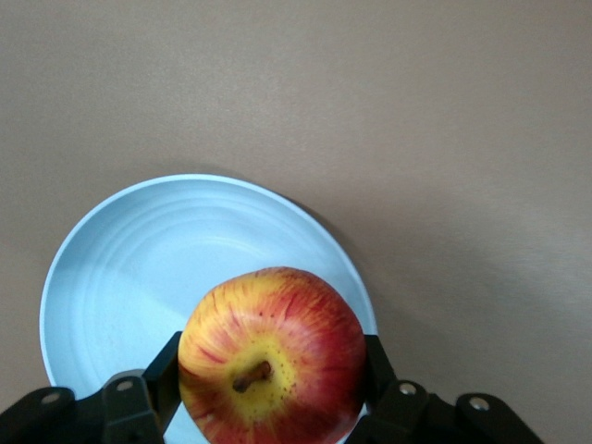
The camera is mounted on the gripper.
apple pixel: (273, 357)
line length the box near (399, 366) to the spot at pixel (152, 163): Not in frame.
